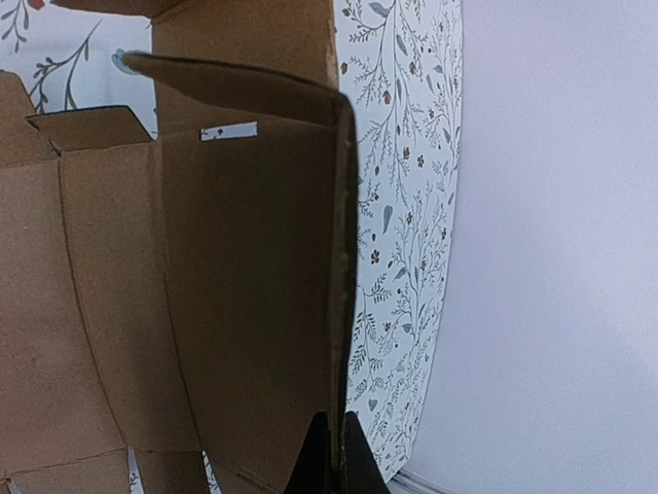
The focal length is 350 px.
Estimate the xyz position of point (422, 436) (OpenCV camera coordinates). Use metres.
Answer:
(0.189, 0.396, 0.635)

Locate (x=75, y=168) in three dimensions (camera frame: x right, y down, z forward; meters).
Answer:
(-0.120, -0.036, 0.132)

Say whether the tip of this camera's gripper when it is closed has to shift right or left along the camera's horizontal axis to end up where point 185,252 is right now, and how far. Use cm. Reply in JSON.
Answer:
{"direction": "left", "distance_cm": 7.3}

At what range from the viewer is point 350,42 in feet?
0.940

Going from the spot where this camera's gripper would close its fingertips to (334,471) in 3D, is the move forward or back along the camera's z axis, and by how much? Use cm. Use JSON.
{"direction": "back", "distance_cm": 2.6}

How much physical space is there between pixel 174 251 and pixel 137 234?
2.2cm

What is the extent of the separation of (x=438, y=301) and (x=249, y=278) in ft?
1.571

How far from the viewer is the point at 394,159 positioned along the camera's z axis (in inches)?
14.72

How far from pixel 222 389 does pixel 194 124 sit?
0.430 ft

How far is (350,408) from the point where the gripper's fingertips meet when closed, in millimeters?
345

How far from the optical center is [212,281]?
15.5 cm

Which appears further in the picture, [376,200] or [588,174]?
[588,174]

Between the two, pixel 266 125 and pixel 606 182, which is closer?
pixel 266 125

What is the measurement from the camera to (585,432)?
0.421 meters

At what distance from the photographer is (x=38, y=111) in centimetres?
12.3

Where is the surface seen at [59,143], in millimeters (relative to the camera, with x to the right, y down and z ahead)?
(-125, -47, 123)

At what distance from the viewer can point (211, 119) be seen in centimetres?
13.8

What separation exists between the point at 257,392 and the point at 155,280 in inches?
3.18

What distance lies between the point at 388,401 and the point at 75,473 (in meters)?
0.433

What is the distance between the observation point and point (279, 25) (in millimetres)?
102

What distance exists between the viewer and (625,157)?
363 mm

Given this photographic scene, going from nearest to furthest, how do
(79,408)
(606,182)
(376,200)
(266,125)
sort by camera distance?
(266,125) < (79,408) < (376,200) < (606,182)

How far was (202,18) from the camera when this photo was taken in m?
0.124

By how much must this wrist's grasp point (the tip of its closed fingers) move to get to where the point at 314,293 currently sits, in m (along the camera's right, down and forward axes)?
(-0.007, -0.037, 0.020)

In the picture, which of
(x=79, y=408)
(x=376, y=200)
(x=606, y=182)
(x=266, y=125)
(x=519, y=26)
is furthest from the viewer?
(x=519, y=26)

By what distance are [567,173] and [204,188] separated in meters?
0.495

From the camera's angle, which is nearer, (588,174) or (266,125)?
(266,125)
